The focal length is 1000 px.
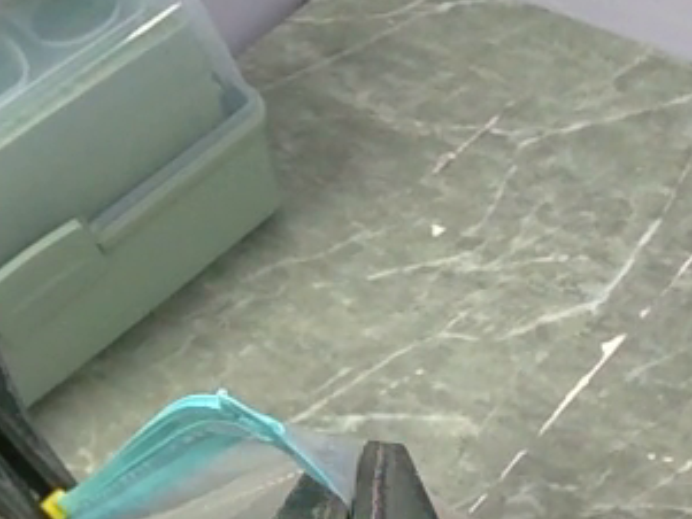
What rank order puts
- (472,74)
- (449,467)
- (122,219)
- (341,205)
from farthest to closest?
(472,74), (341,205), (122,219), (449,467)

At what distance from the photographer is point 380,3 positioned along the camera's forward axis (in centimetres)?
101.7

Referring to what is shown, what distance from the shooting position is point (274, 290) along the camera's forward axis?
0.798 m

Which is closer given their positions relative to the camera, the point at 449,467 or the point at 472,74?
the point at 449,467

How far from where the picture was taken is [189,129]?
0.748 metres

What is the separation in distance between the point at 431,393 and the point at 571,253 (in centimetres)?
15.8

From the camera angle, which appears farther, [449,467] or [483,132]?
[483,132]

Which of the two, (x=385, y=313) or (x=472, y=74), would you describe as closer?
(x=385, y=313)

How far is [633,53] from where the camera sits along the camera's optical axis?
0.883m

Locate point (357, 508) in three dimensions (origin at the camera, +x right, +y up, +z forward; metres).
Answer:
(0.001, -0.028, 0.109)

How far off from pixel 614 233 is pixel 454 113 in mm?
201

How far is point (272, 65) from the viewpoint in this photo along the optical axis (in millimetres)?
992

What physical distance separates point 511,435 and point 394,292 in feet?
0.519

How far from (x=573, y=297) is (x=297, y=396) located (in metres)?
0.215

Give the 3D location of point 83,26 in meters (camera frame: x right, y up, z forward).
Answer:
(-0.177, 0.158, 0.706)

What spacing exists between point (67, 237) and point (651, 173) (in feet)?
1.462

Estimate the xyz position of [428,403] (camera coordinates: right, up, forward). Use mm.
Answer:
(59, -101, 695)

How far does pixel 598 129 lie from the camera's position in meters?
0.833

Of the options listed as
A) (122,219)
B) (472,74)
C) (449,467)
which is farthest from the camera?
(472,74)

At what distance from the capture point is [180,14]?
2.292 ft

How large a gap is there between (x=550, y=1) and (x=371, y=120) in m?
0.211

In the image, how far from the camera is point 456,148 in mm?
858

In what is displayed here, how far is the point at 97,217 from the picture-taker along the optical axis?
72.4cm
